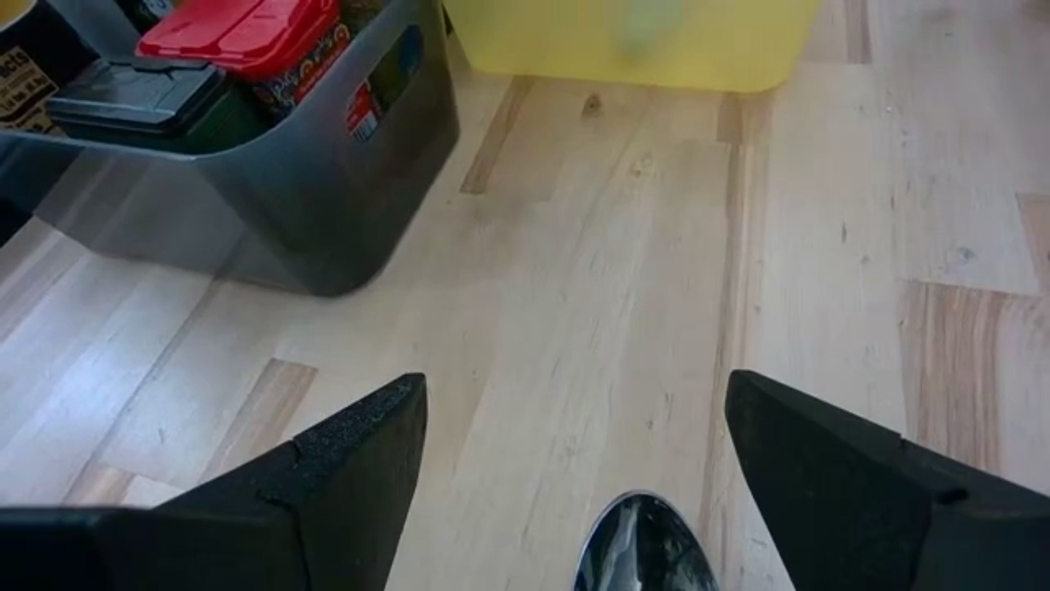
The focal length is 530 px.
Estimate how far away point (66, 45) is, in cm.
19.5
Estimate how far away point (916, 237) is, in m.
0.195
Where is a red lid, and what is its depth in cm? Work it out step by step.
Position in the image: (253, 35)
Edges: (141, 40), (315, 40)
Span in pixels = 315 − 141 = 174 px
Real span ≈ 6.2 cm
Depth = focal length × real span / span in pixels = 530 × 6.2 / 174 = 18.9 cm
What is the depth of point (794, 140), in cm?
23.1
